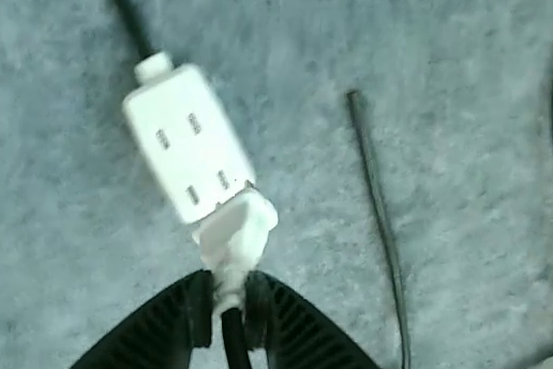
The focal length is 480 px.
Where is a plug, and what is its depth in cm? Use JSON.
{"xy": [181, 129], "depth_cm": 16.0}
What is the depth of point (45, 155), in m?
0.178
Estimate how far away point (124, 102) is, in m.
0.159
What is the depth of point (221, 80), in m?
0.174
